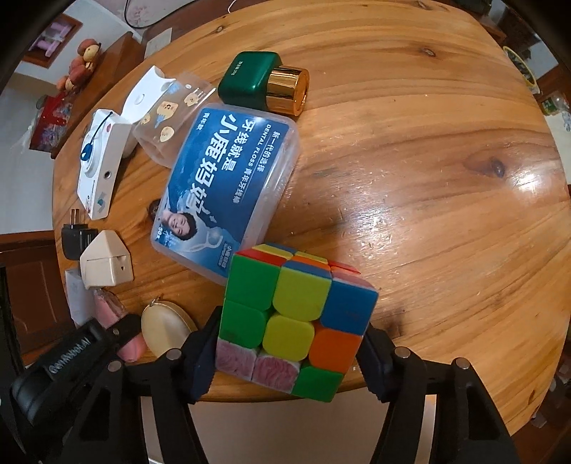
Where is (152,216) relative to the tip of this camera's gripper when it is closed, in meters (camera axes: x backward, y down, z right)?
(-0.010, -0.063, -0.102)

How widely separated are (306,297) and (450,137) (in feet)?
0.467

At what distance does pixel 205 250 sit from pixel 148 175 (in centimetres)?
9.8

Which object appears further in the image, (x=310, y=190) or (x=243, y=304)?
(x=310, y=190)

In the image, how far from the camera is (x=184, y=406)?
0.052 meters

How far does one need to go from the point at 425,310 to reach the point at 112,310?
23.6 centimetres

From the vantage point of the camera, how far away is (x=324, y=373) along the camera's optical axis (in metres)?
0.076

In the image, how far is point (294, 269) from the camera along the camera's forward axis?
0.074 metres

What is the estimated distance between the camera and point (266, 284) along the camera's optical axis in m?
0.074

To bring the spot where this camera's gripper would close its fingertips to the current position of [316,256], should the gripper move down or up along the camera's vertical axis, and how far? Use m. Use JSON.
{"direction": "up", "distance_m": 0.034}

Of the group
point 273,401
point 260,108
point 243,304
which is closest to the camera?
point 243,304

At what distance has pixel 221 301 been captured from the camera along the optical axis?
137 millimetres

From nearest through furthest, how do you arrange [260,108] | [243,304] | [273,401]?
1. [243,304]
2. [260,108]
3. [273,401]

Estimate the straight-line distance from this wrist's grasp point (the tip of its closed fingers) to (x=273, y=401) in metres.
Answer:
0.079

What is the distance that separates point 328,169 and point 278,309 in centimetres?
8.5

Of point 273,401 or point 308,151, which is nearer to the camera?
point 308,151

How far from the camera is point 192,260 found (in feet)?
0.332

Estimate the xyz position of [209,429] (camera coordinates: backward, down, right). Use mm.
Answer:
(-109, 124, -55)

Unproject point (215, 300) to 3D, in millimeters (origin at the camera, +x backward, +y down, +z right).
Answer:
(-137, 32, -49)

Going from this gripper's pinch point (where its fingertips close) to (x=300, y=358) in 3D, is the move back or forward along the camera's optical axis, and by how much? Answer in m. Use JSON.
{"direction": "back", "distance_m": 0.053}

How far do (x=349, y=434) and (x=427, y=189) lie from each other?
0.150 meters

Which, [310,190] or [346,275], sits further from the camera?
[310,190]

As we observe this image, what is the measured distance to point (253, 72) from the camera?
0.084 m

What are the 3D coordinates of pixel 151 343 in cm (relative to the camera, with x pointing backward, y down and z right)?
(-13.1, 6.9, -10.3)

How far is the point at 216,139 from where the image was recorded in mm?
93

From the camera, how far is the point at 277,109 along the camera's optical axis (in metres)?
0.101
